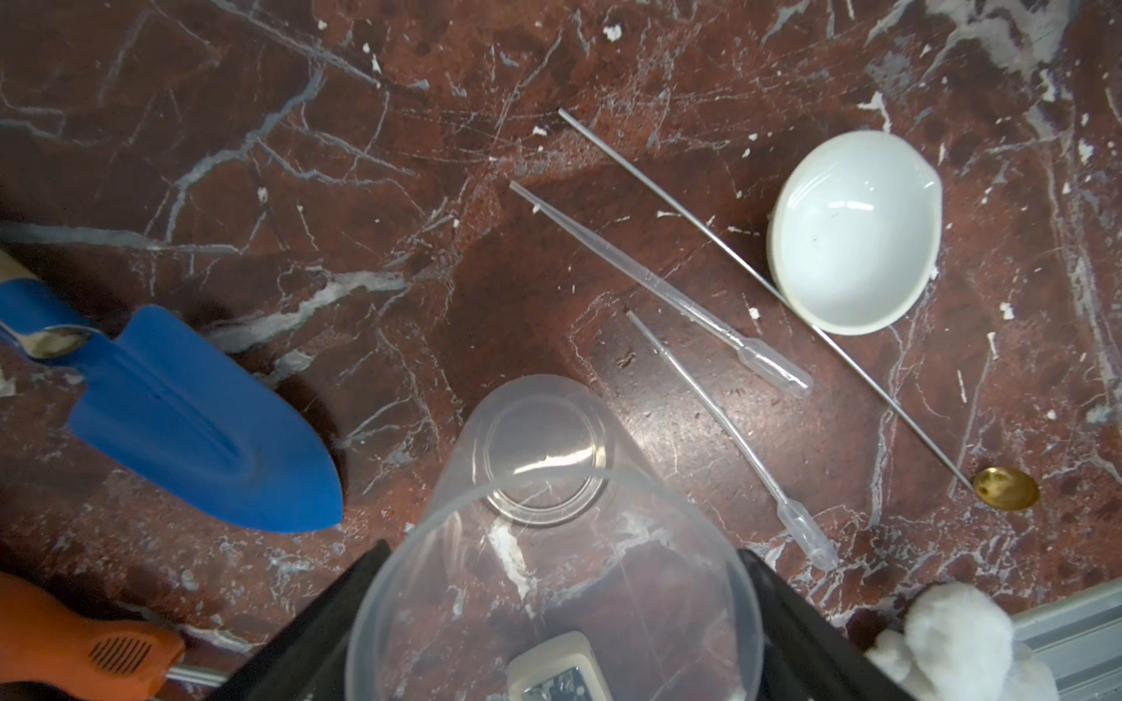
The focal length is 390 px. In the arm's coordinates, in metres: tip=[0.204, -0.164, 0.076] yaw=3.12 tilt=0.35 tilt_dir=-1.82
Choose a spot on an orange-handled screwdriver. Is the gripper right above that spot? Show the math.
Orange-handled screwdriver: at (107, 660)
Spot straight below the gripper: (540, 456)
Gap right in the image ~ -0.160 m
Gap up in the image ~ -0.061 m
Image right, in the arm's axes = (cos(yaw), sin(yaw)) = (cos(3.12), sin(3.12)) = (-1.000, 0.022)
Image up, in the arm's axes = (-sin(yaw), cos(yaw)) = (-0.022, -1.000)
Move = gap right * image right + gap up * image up = -0.160 * (-1.000, 0.022) + (-0.061) * (-0.022, -1.000) = (0.161, 0.057) m
Target = tip + move = (0.204, -0.164) + (0.161, 0.057) = (0.365, -0.107) m
Distance to move = sqrt(0.161**2 + 0.057**2) = 0.171 m
Lined up (within 0.02 m)? 0.171 >= 0.02, so no
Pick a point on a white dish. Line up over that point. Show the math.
White dish: at (855, 229)
Spot straight below the gripper: (540, 456)
Gap right in the image ~ 0.119 m
Gap up in the image ~ 0.086 m
Image right, in the arm's axes = (cos(yaw), sin(yaw)) = (cos(3.12), sin(3.12)) = (-1.000, 0.022)
Image up, in the arm's axes = (-sin(yaw), cos(yaw)) = (-0.022, -1.000)
Move = gap right * image right + gap up * image up = 0.119 * (-1.000, 0.022) + 0.086 * (-0.022, -1.000) = (-0.121, -0.083) m
Target = tip + move = (0.204, -0.164) + (-0.121, -0.083) = (0.083, -0.247) m
Distance to move = sqrt((-0.121)**2 + (-0.083)**2) = 0.147 m
Lined up before moving (within 0.02 m)? 0.147 >= 0.02, so no
